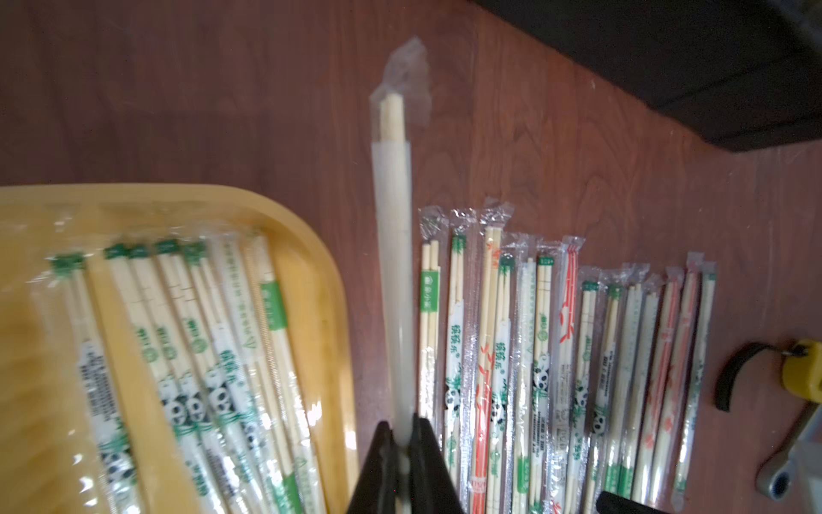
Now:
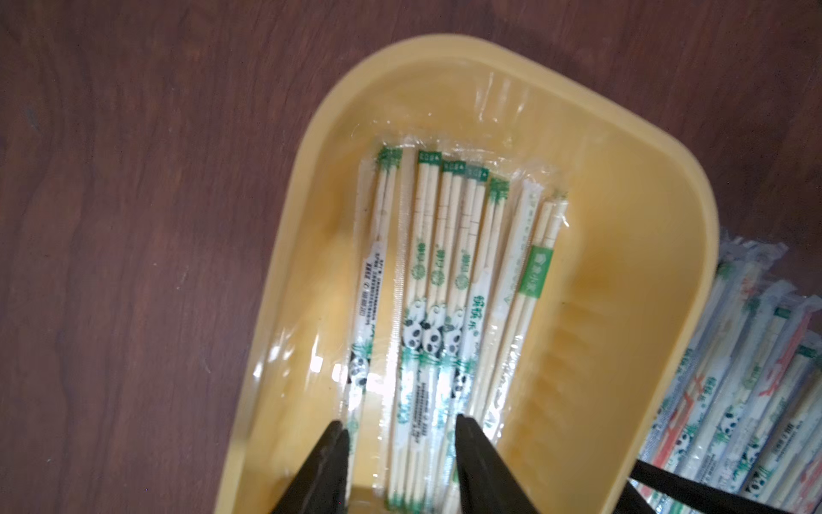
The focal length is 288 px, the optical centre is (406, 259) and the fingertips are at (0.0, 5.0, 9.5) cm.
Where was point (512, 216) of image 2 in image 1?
[216, 270]
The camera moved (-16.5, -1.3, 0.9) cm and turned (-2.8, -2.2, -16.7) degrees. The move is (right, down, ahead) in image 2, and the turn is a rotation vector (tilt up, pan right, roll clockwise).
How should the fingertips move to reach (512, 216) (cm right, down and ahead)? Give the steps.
In image 1: (216, 270)
Lens distortion: small
Without the rotation = (216, 270) rotated by (2.8, 2.2, 16.7) degrees = (237, 204)
Shift in x = 237 - 512 = -275 px
Pixels from centre = 237 - 406 = -169 px
Depth = (focal length * move right - pixels from centre * move ahead) / shift = (288 * (-16.5) - (-169) * 0.9) / (-275) = (-4752 - (-152.1)) / (-275) = -4599.9 / (-275) = 16.7 cm
Right of the camera ~ 6.2 cm
Down from the camera ~ -2.3 cm
From the fingertips = (right, down, depth) - fingertips = (6.2, -2.3, 16.7) - (0.0, 5.0, 9.5) = (6.2, -7.3, 7.2) cm
Between the fingers? no
